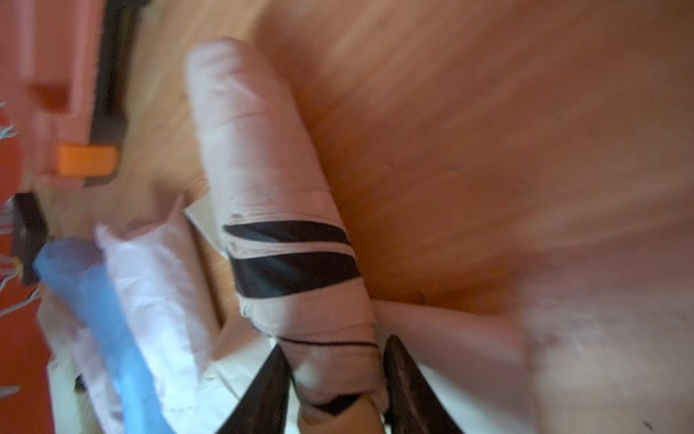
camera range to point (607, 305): 3.2 inches.
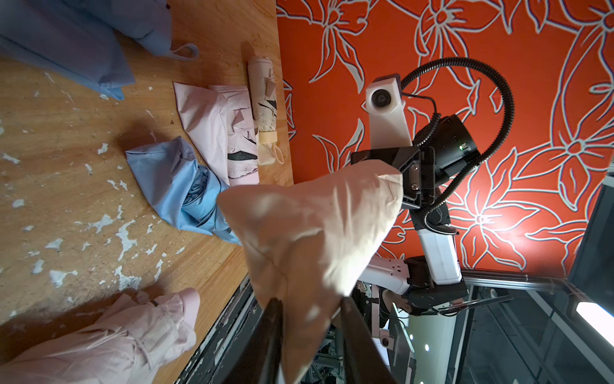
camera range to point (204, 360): 12.6 inches.
